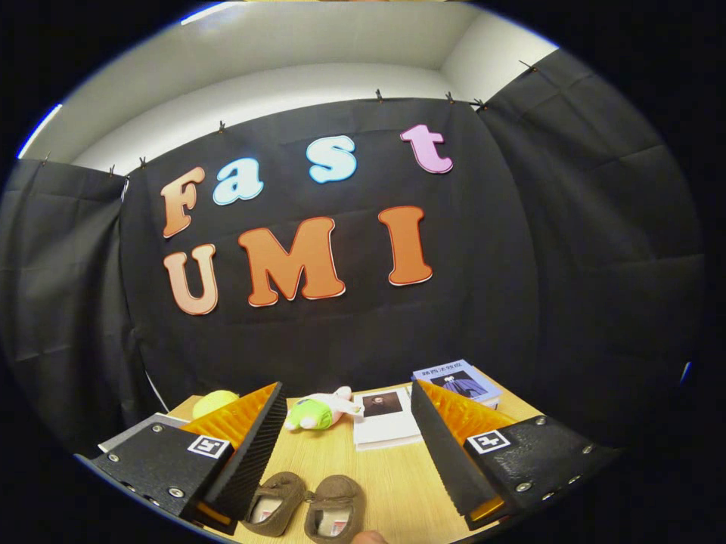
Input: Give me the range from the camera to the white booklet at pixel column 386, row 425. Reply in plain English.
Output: As far as I can tell, the white booklet at pixel column 386, row 425 is 45.4 cm from the camera.
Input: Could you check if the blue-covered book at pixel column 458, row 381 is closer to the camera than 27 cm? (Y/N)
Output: N
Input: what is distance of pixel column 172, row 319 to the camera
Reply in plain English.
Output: The range from the camera to pixel column 172, row 319 is 80.7 cm.
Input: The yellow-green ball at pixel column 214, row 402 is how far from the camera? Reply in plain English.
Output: The yellow-green ball at pixel column 214, row 402 has a depth from the camera of 51.2 cm.
